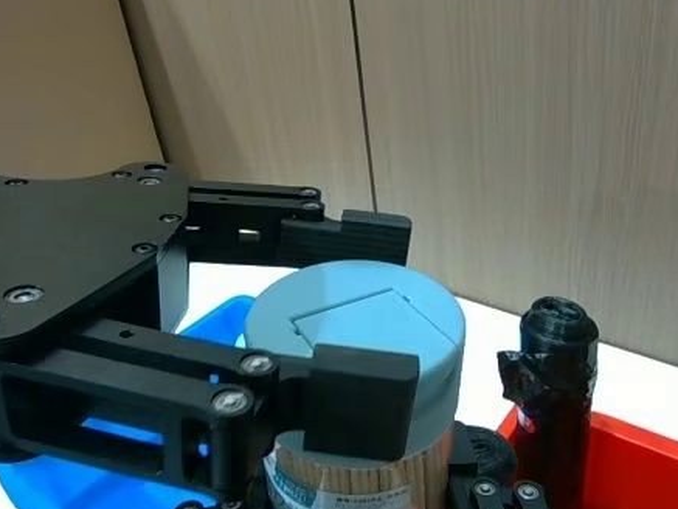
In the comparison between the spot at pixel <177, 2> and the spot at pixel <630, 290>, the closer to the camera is the spot at pixel <630, 290>.
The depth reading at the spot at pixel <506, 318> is sixty centimetres.
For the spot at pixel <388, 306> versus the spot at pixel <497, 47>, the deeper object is the spot at pixel <497, 47>.
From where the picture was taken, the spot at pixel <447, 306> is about thirteen centimetres away.
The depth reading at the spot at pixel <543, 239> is fifty-four centimetres.
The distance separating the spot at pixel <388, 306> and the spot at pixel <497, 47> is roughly forty-three centimetres.
